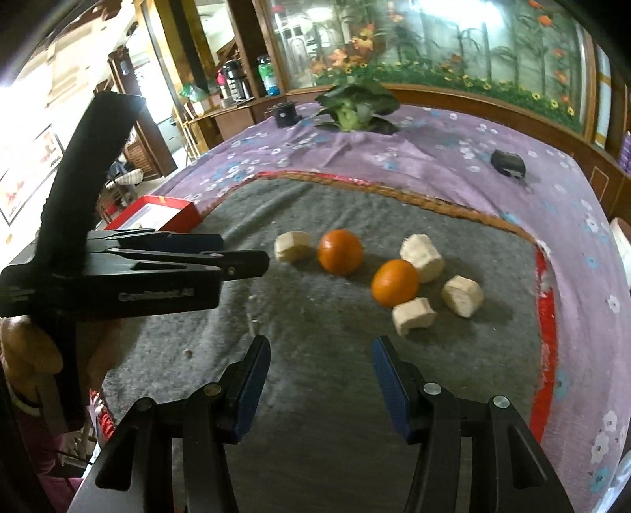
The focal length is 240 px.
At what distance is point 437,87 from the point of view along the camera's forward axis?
79.9 centimetres

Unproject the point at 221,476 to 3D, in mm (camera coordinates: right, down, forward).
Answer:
(-23, 47, 41)

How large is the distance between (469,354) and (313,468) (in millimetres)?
117

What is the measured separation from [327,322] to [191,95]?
2191 millimetres

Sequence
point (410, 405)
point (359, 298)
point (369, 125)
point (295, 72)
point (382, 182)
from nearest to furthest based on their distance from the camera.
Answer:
point (410, 405), point (359, 298), point (382, 182), point (369, 125), point (295, 72)

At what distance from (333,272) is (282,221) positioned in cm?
10.2

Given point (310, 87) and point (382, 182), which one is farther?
point (310, 87)

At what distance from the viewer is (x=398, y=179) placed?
248mm

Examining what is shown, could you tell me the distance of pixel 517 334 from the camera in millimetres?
124

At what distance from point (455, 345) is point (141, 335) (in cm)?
26.6

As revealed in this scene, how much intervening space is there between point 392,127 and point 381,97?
2.66 inches

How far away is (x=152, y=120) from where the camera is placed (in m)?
2.353

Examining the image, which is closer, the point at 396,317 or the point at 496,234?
the point at 396,317

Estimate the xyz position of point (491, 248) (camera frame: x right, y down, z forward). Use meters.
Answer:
(0.150, -0.028, 0.171)

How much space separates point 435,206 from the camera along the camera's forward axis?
0.690 feet

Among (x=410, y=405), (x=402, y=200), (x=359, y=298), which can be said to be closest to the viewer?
(x=410, y=405)

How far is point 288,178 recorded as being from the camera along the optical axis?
0.293 metres

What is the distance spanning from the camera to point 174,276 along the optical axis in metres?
0.086

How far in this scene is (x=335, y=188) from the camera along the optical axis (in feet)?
0.856

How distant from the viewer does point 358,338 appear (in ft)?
0.509

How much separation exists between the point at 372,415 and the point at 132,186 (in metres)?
3.907

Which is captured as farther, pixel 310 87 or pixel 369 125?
pixel 310 87

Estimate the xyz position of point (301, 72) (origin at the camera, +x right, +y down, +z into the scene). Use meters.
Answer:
(-0.098, -1.265, 1.067)
